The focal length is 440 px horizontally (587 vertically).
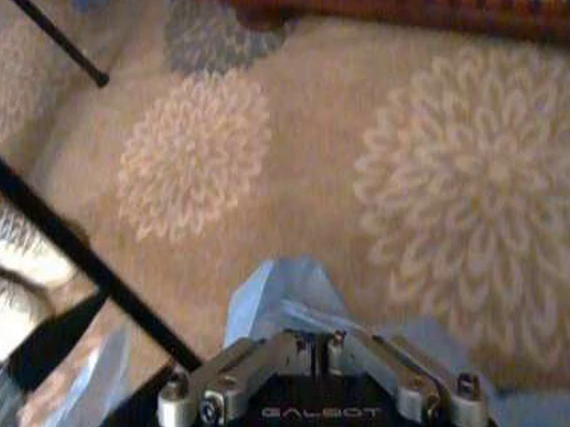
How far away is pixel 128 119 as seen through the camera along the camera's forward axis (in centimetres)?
93.5

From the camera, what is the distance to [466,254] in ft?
2.036

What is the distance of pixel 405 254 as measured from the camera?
0.646m

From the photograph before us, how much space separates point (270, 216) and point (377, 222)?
177 millimetres

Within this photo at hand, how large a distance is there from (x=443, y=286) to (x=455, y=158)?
0.174 m

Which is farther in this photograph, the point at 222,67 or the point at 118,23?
the point at 118,23

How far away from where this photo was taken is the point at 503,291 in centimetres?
58.4

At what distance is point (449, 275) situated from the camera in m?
0.615

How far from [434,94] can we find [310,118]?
8.84 inches

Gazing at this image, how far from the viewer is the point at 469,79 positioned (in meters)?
0.753

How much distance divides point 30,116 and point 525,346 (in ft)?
3.507

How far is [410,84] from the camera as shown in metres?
0.784

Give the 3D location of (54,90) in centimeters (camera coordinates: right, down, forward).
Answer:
(-56.6, -22.7, 105.1)

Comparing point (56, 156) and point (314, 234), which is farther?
point (56, 156)

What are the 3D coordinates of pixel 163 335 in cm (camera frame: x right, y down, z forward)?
(-11.3, 8.5, 40.9)

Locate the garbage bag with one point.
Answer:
[287,288]

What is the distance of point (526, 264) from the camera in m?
0.591
